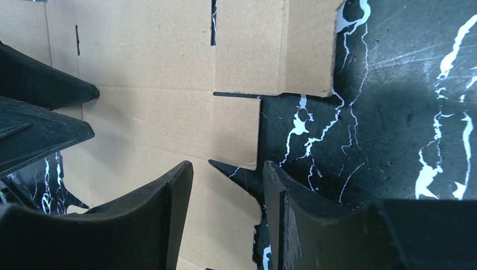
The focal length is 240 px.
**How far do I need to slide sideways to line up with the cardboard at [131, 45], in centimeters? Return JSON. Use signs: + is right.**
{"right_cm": -8}

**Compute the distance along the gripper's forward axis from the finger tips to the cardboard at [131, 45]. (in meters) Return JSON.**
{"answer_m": 0.11}

